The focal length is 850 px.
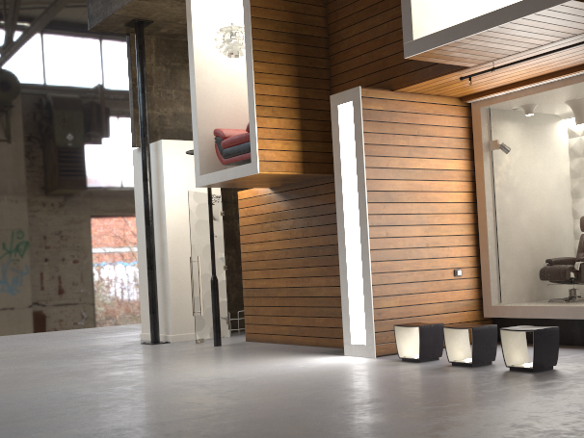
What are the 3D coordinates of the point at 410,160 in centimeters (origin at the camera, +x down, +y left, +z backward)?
(-69, -139, -1008)

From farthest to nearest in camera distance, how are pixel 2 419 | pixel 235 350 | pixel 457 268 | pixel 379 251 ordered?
pixel 235 350 → pixel 457 268 → pixel 379 251 → pixel 2 419

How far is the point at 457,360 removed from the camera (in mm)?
8489

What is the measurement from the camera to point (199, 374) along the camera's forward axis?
8.89 meters

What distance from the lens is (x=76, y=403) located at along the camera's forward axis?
288 inches

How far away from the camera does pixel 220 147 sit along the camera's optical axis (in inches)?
447

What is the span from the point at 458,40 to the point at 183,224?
6.86 m

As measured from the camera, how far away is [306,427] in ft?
18.3

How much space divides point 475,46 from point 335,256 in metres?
3.72

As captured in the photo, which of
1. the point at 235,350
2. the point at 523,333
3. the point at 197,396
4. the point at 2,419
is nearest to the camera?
the point at 2,419

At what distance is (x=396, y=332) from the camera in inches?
360

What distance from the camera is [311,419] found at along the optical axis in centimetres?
590

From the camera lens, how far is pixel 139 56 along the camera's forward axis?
1362 centimetres

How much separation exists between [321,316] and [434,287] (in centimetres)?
176

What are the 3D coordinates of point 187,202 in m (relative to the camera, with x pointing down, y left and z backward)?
(-0.26, 1.67, -13.73)

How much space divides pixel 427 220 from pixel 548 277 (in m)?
1.74

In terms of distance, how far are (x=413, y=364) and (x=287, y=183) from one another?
377cm

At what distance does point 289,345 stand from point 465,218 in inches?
121

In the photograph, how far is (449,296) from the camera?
404 inches

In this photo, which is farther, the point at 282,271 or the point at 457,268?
the point at 282,271

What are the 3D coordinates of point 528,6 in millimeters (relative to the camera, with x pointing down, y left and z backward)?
(-1775, -1976, -7156)

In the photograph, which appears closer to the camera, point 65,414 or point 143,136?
point 65,414
